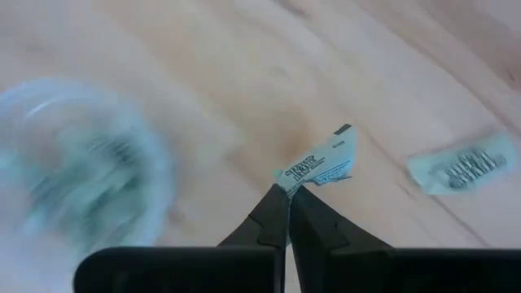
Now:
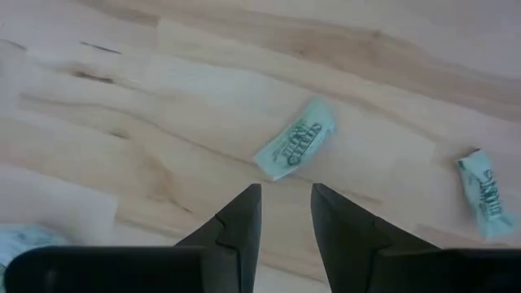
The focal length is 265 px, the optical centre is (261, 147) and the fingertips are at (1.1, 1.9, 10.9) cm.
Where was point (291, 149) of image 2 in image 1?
[458, 170]
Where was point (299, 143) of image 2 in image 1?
[471, 168]
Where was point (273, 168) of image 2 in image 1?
[427, 181]
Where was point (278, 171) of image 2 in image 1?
[434, 186]
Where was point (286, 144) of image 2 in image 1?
[454, 163]
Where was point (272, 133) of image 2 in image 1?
[439, 145]
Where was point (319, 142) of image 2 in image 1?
[493, 175]
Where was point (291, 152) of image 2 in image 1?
[458, 174]
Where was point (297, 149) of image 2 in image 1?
[467, 173]
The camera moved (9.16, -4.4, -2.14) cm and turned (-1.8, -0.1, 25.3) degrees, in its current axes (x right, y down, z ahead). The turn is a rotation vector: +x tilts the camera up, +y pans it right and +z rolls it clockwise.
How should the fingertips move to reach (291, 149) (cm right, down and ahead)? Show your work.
In image 1: (458, 170)
Lens distortion: small
With the camera's turn undone = (458, 170) rotated by (1.8, 0.1, -25.3) degrees = (448, 75)
Disparity in x = 448 - 291 = 157 px
Pixels from centre = 448 - 261 = 187 px
Depth = (focal length * move right - pixels from centre * move ahead) / disparity = (265 * 9.16 - 187 * (-2.14)) / 157 = (2427.4 - (-400.18)) / 157 = 2827.58 / 157 = 18.0 cm
Right of the camera = (x - centre x) * depth / focal length = (291 - 261) * 18.0 / 265 = 2.0 cm
Down from the camera = (y - centre y) * depth / focal length = (149 - 147) * 18.0 / 265 = 0.1 cm
From the fingertips = (right, down, depth) - fingertips = (2.0, 0.1, 18.0) - (1.1, 1.9, 10.9) = (0.9, -1.8, 7.1) cm
Would the fingertips close on that exact spot? no
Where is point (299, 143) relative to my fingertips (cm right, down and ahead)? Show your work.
In image 1: (471, 168)
Lens distortion: small
With the camera's turn undone = (471, 168) rotated by (1.8, 0.1, -25.3) degrees = (459, 68)
Disparity in x = 459 - 299 = 160 px
Pixels from centre = 459 - 261 = 198 px
Depth = (focal length * move right - pixels from centre * move ahead) / disparity = (265 * 9.16 - 198 * (-2.14)) / 160 = (2427.4 - (-423.72)) / 160 = 2851.12 / 160 = 17.8 cm
Right of the camera = (x - centre x) * depth / focal length = (299 - 261) * 17.8 / 265 = 2.6 cm
Down from the camera = (y - centre y) * depth / focal length = (143 - 147) * 17.8 / 265 = -0.3 cm
From the fingertips = (right, down, depth) - fingertips = (2.6, -0.3, 17.8) - (1.1, 1.9, 10.9) = (1.5, -2.2, 6.9) cm
Would the fingertips close on that exact spot? no
